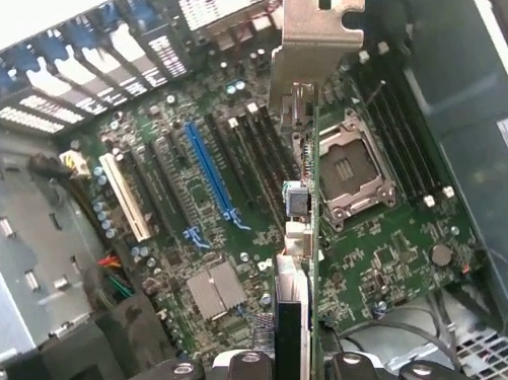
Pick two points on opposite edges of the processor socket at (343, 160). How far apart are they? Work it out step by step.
Physical size ≈ 8.5 cm
Endpoints: (329, 128), (365, 209)
Size in the image = √((365 − 329)² + (209 − 128)²) = 89 px
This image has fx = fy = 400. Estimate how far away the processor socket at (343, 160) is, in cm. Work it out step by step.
Distance = focal length × physical size ÷ size in the image = 400 × 8.5 ÷ 89 = 38.2 cm
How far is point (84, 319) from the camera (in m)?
0.287
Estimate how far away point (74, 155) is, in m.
0.359
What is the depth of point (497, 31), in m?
0.235
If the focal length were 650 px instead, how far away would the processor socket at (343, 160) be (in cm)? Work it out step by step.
Distance = focal length × physical size ÷ size in the image = 650 × 8.5 ÷ 89 = 62.1 cm
